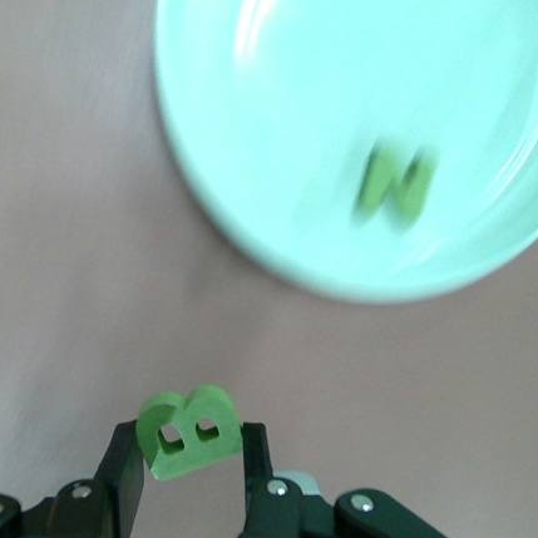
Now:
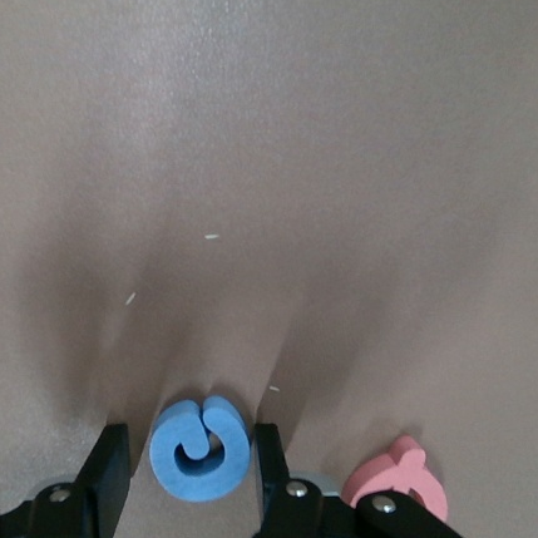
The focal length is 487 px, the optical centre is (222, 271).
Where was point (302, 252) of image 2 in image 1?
[148, 536]
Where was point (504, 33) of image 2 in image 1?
[278, 427]
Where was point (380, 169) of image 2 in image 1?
[198, 495]
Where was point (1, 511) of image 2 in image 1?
on the gripper
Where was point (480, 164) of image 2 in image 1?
hidden
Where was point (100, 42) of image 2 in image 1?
[32, 422]
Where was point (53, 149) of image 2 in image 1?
out of view
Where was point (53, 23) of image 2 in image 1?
[3, 411]
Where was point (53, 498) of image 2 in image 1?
on the gripper
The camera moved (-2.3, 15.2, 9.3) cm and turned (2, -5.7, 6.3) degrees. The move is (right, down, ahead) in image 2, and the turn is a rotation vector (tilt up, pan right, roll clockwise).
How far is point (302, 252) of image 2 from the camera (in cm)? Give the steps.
Match in image 1: (148, 536)
Lens distortion: small
Corrected for the turn = (148, 536) rotated by (-2, 5.7, -6.3) degrees = (227, 560)
Parallax in y = 560 - 252 = 308 px
Pixels from centre = 560 - 271 = 289 px
Depth = (focal length * move down - pixels from centre * move ahead) / parallax = (487 * 15.2 - 289 * 9.3) / 308 = (7402.4 - 2687.7) / 308 = 4714.7 / 308 = 15.3 cm
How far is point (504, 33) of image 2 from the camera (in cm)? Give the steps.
Match in image 1: (278, 427)
Lens distortion: small
Corrected for the turn = (278, 427) rotated by (-2, 5.7, -6.3) degrees = (347, 439)
Parallax in y = 439 - 33 = 406 px
Pixels from centre = 439 - 271 = 168 px
Depth = (focal length * move down - pixels from centre * move ahead) / parallax = (487 * 15.2 - 168 * 9.3) / 406 = (7402.4 - 1562.4) / 406 = 5840 / 406 = 14.4 cm
